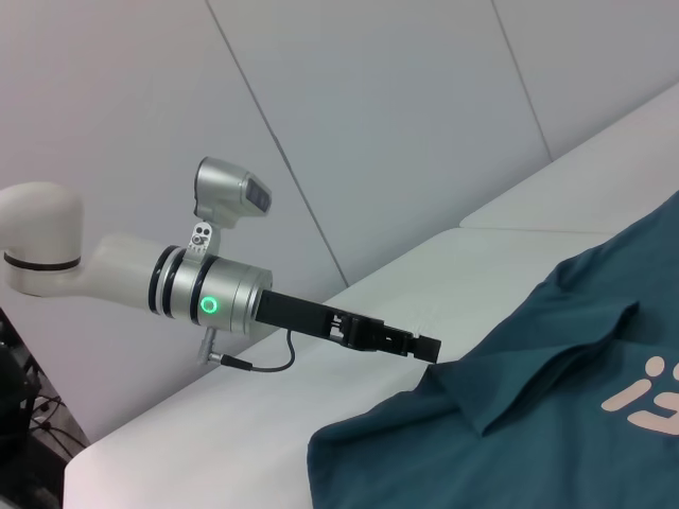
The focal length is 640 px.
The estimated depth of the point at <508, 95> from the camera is 38.7 inches.
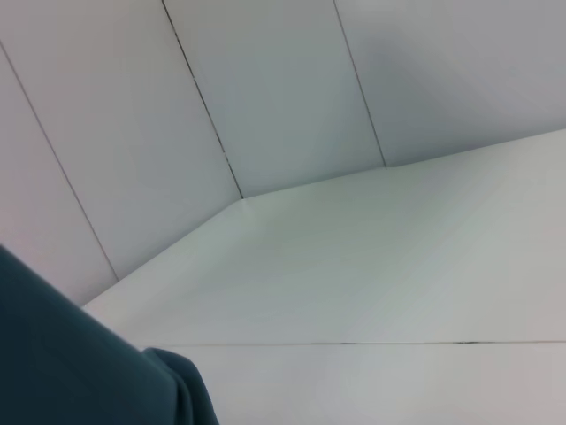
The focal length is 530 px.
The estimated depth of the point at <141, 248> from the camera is 42.0 inches.
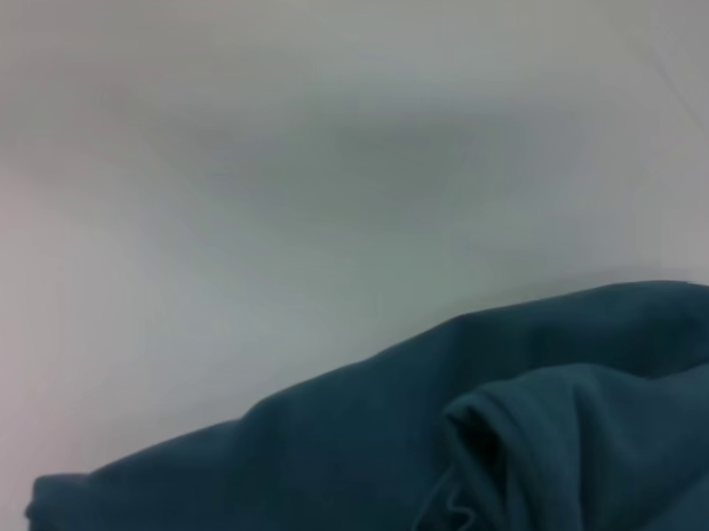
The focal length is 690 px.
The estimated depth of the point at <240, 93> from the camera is 12.3 inches.
